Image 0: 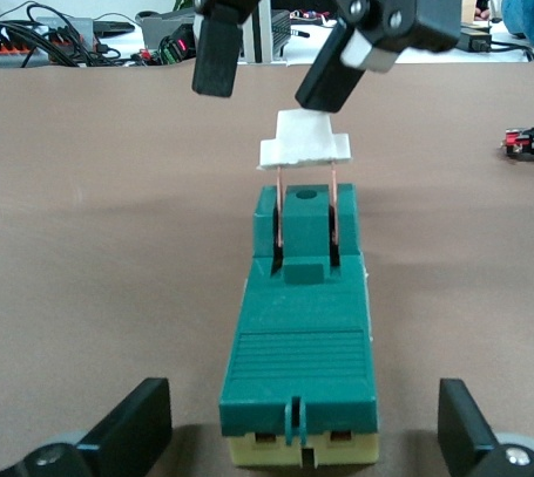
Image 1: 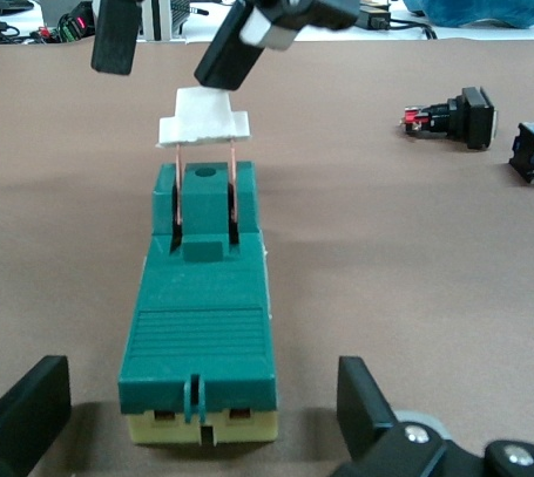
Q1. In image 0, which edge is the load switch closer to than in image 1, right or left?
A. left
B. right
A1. B

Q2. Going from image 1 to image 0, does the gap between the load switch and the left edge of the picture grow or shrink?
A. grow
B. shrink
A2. A

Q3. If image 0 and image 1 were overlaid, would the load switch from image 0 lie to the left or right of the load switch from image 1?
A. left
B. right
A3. B

